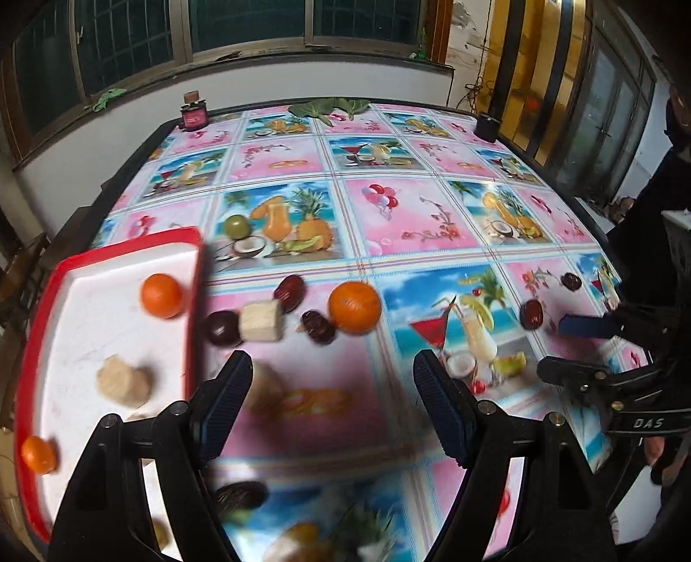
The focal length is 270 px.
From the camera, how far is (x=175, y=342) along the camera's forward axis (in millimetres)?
173

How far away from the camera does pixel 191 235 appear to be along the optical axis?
215 millimetres

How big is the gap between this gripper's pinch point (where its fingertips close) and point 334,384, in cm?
4.7

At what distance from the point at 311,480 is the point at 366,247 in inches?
7.63

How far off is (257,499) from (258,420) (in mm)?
53

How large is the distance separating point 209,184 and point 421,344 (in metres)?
0.312

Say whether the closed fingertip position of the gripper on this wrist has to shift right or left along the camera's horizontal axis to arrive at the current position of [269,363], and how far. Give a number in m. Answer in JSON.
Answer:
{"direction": "left", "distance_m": 0.042}

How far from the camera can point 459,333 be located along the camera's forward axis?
0.190m

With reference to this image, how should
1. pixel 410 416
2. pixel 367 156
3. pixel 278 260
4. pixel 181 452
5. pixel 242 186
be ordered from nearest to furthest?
1. pixel 181 452
2. pixel 410 416
3. pixel 278 260
4. pixel 242 186
5. pixel 367 156

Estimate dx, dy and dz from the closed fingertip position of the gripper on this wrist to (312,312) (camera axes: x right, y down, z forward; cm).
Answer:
(-1.3, -1.5, 5.2)

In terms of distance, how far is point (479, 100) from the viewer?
1.125 m

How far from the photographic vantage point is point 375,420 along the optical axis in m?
0.151

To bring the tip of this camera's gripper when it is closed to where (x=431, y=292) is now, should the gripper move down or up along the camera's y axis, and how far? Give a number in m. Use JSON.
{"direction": "up", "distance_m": 0.027}

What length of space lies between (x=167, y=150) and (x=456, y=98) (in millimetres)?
1533

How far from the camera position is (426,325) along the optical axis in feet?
0.637

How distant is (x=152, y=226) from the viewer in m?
0.259

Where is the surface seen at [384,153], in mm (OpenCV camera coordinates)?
(80, -198, 367)

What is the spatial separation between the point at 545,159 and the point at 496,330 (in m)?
1.687

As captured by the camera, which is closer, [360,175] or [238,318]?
[238,318]

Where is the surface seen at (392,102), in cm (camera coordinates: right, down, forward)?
(16.0, -47.6, 57.0)

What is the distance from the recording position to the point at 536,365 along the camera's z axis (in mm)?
169

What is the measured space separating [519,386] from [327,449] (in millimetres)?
153

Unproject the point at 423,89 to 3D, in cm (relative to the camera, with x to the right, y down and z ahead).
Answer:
(49.8, -105.6, 110.4)

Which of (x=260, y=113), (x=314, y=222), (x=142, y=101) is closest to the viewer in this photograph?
(x=314, y=222)

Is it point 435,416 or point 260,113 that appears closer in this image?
point 435,416

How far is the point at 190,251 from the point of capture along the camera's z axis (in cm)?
22.6

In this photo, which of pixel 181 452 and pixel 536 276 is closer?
pixel 181 452
